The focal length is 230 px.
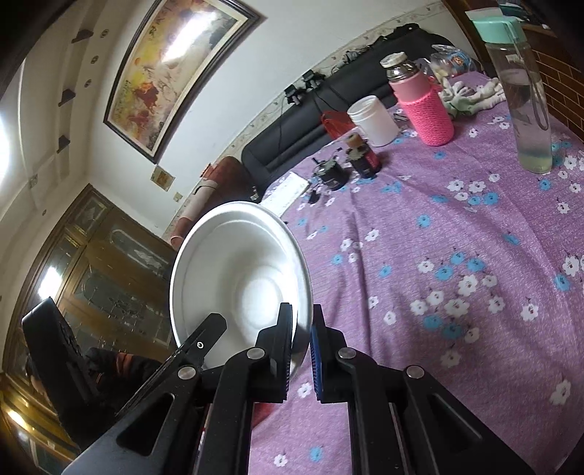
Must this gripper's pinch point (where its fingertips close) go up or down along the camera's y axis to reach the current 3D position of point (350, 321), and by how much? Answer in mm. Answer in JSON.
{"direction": "down", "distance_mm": 57}

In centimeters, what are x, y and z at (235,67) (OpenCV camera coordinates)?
(-47.9, -141.3, 124.8)

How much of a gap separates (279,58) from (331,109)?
601 millimetres

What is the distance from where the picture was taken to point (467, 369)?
14.6cm

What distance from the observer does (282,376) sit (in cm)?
6.9

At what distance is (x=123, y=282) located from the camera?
2.440 meters

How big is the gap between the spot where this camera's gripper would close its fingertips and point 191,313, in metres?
0.097

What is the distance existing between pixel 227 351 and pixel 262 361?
112mm

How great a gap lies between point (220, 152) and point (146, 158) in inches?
39.26

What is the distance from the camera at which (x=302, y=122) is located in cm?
134.5

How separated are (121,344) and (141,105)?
9.402 ft

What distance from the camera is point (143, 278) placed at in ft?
8.902

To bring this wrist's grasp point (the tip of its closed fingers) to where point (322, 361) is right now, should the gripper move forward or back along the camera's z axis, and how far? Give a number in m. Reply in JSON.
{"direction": "back", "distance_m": 0.056}

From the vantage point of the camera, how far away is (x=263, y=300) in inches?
6.32

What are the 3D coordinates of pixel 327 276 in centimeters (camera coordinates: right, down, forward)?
(5.0, 4.1, 36.6)

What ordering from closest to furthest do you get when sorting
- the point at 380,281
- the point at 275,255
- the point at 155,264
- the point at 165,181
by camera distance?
1. the point at 275,255
2. the point at 380,281
3. the point at 165,181
4. the point at 155,264

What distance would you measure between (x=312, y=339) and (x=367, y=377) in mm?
33

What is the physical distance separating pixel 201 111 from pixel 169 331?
9.445ft

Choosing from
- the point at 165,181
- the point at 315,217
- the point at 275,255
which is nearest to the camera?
the point at 275,255

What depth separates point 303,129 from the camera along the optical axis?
137.3 centimetres

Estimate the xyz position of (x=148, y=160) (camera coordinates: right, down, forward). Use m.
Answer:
(-1.721, -1.051, 2.015)

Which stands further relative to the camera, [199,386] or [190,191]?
[190,191]

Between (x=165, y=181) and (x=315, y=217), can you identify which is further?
(x=165, y=181)

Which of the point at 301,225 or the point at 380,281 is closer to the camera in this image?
the point at 380,281

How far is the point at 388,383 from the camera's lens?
0.201 ft

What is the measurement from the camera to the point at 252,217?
5.30 inches

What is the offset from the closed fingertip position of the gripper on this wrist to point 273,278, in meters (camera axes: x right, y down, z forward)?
(-0.018, -0.018, 0.027)
